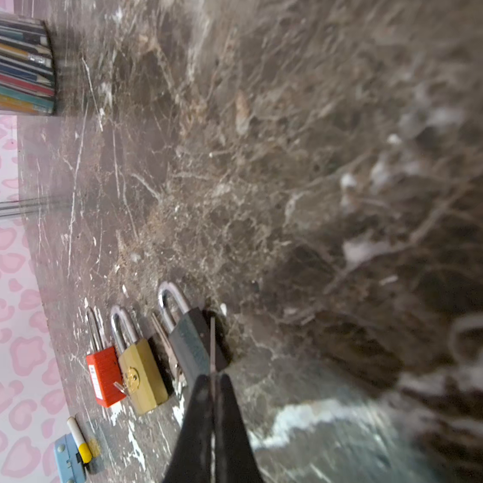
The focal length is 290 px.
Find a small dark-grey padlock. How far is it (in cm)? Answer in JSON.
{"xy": [188, 332], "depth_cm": 13.2}
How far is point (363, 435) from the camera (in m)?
0.084
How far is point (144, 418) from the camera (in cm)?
24.1
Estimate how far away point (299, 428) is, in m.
0.103
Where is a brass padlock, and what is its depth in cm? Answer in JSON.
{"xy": [137, 362], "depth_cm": 18.7}
